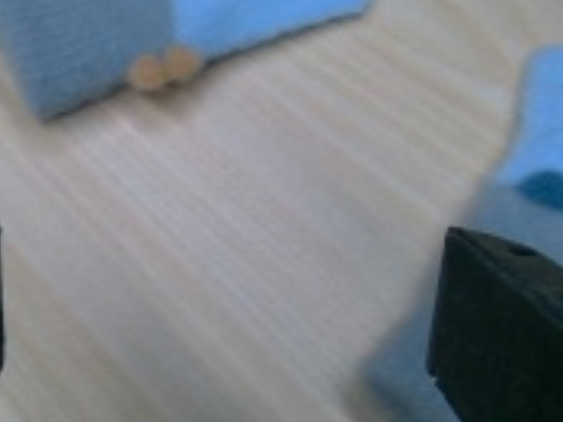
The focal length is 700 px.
Say the depth of the spot at (148, 139). Give it in cm. 18.5 centimetres.
In terms of distance from the camera, does the spot at (459, 7) exceed the spot at (337, 215)? Answer yes or no. Yes.
Can you measure the spot at (337, 215) to the spot at (174, 388) (cm)? 6.0 centimetres.
